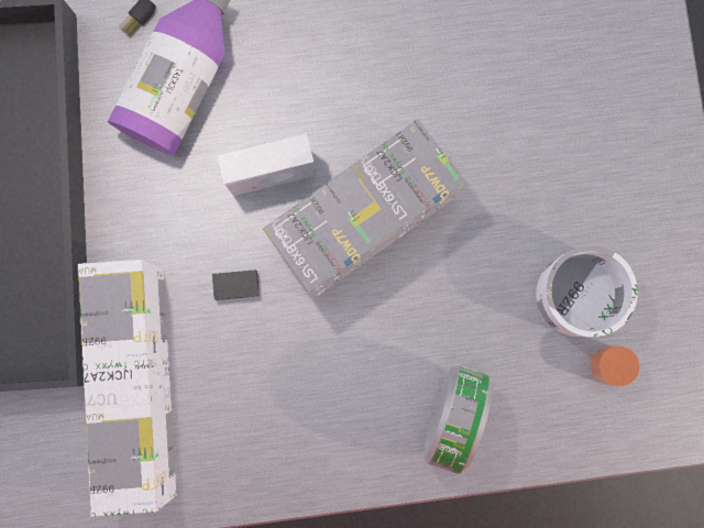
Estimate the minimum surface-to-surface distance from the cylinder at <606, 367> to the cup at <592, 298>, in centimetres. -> 1.3 cm
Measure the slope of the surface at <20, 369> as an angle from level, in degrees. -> 0 degrees
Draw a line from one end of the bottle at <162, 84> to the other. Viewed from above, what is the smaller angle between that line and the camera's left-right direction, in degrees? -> 64 degrees
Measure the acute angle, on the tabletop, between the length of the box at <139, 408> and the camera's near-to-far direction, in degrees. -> 5 degrees
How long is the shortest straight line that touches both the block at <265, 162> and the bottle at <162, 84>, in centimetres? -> 4.1 cm
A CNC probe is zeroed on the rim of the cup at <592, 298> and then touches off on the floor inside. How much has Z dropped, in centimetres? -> 5.1 cm
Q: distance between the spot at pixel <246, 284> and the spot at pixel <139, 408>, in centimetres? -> 15.0 cm
